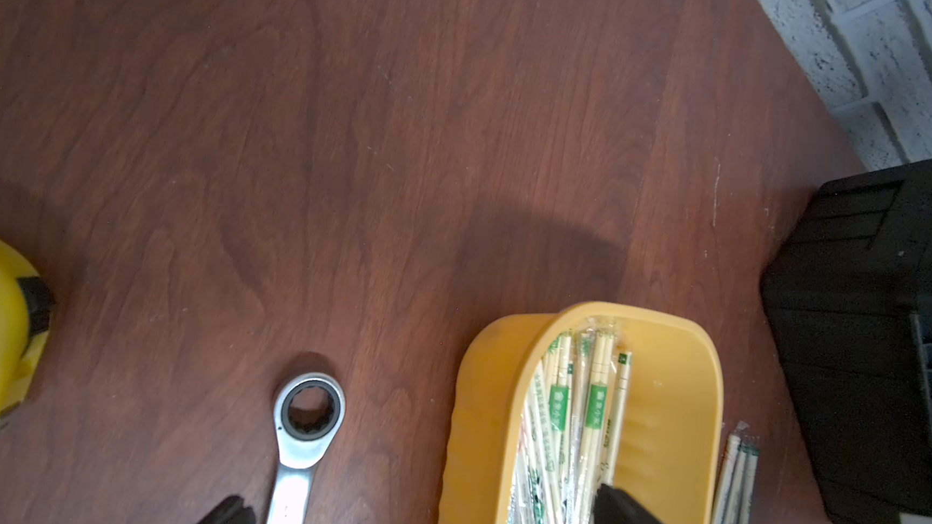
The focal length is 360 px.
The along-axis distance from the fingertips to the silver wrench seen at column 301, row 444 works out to 52 millimeters.
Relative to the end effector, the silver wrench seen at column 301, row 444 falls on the left.
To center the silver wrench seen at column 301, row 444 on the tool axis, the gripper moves 57 millimeters to the left and 40 millimeters down.
